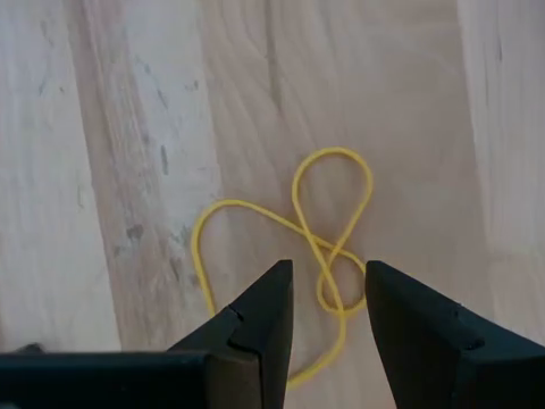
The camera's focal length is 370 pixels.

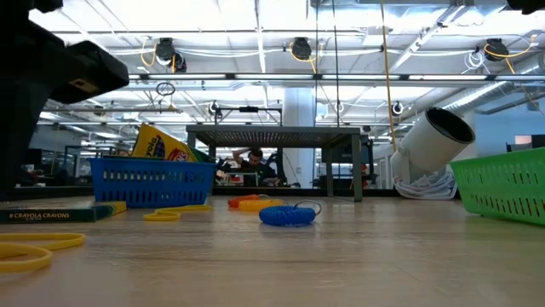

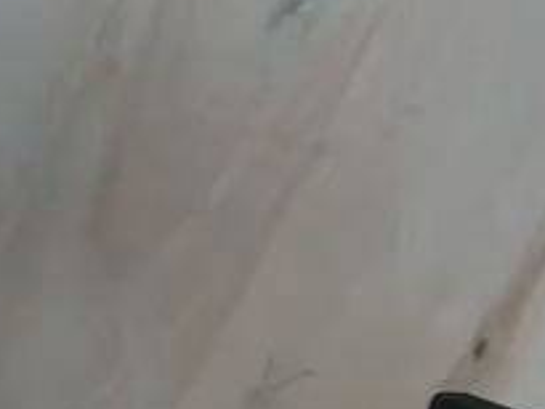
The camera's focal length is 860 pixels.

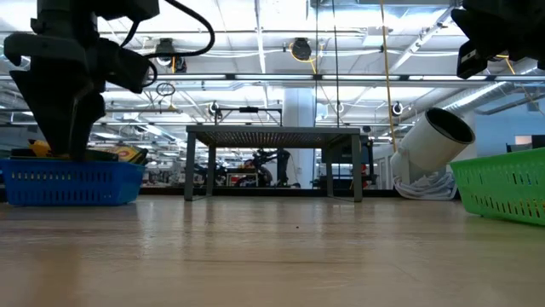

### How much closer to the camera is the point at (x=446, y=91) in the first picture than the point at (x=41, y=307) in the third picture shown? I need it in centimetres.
3.8 centimeters.

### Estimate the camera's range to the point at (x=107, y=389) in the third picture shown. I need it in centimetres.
16.8 centimeters.

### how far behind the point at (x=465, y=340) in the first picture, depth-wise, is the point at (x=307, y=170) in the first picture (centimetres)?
6.8 centimeters.

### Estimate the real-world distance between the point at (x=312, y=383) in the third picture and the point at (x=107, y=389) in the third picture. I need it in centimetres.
4.1 centimeters.

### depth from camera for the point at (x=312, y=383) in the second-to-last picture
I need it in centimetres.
17.9 centimeters.

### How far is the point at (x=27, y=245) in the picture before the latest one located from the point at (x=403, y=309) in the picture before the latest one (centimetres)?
7.5 centimeters.

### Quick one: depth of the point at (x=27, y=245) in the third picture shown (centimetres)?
15.9 centimeters.

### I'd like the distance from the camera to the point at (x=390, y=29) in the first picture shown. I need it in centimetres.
12.5 centimeters.

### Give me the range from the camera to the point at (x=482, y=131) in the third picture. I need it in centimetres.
17.8 centimeters.

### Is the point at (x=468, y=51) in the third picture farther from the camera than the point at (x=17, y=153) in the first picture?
Yes.

